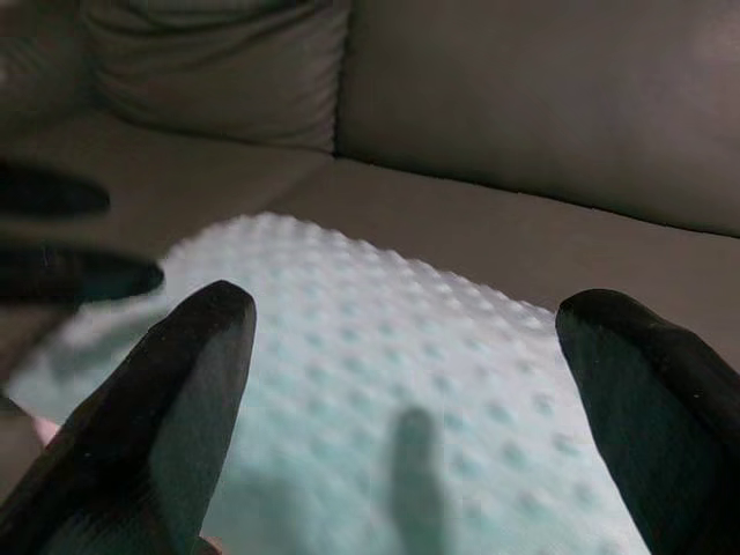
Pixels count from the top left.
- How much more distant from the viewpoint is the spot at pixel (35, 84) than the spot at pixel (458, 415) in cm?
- 68.3 cm.
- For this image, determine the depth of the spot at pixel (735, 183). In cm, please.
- 43.1 cm.
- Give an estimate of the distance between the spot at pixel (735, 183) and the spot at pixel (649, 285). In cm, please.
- 14.6 cm.
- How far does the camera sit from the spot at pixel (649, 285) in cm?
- 39.3 cm.
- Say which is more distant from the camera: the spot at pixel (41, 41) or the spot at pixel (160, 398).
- The spot at pixel (41, 41).
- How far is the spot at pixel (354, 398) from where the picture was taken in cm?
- 17.6 cm.
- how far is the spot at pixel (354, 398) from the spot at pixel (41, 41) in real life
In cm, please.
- 104.6 cm.
